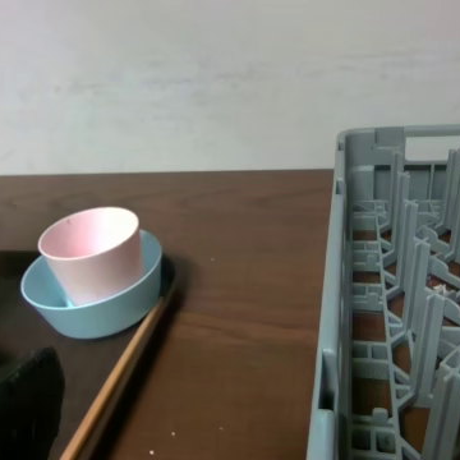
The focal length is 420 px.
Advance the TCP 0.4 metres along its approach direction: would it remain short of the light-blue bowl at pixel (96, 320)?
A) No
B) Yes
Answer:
A) No
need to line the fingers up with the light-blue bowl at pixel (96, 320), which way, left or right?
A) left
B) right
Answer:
A) left
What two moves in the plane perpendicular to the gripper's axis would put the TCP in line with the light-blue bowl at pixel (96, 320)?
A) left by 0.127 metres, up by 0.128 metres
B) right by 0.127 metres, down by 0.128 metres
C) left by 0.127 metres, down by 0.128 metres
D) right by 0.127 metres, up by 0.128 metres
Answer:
C) left by 0.127 metres, down by 0.128 metres
